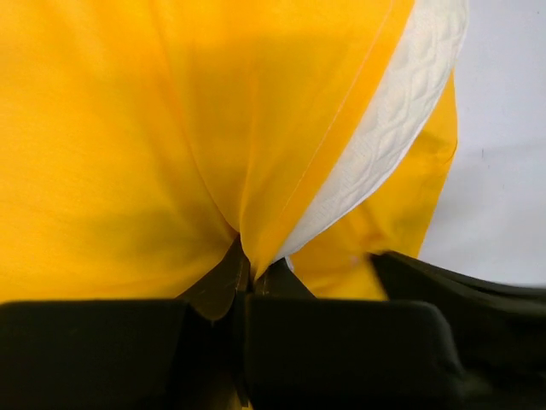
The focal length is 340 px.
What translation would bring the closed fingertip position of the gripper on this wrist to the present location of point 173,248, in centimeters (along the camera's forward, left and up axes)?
(2.5, 4.6, -0.5)

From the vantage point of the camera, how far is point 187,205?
0.563 feet

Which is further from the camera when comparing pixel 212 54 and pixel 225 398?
pixel 212 54

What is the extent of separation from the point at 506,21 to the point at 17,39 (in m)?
0.442

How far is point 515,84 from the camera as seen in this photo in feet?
1.246

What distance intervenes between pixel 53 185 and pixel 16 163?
0.065 feet

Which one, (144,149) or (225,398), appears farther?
(144,149)

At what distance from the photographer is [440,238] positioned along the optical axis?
0.370 meters

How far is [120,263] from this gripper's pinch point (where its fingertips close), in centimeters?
7.6

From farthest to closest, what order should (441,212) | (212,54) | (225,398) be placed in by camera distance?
(441,212) > (212,54) > (225,398)

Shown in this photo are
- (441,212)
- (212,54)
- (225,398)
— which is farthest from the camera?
(441,212)

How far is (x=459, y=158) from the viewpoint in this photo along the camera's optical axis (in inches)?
14.28

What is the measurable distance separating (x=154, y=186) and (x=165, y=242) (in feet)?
0.095

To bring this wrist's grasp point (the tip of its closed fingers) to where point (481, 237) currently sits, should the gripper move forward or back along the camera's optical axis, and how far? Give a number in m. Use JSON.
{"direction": "forward", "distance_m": 0.246}

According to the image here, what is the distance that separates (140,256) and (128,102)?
3.04 inches

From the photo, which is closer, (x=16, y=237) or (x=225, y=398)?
(x=225, y=398)

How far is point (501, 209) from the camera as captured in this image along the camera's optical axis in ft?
1.321

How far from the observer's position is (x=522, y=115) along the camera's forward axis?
0.392 meters

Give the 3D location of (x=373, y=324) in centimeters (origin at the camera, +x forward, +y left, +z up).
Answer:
(3.3, -1.0, -1.1)

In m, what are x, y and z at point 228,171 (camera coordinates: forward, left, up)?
(0.165, 0.022, 0.018)

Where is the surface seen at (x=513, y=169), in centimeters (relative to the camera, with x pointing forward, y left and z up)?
(40.0, -29.0, 4.7)

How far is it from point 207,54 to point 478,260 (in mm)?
392

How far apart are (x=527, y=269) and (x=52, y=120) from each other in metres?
0.541

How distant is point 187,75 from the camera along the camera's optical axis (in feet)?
0.526

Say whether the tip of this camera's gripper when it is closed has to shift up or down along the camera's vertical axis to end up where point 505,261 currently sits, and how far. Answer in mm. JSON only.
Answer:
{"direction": "down", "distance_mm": 51}

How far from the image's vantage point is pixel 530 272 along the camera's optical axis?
1.458 feet

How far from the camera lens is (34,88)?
0.524 feet
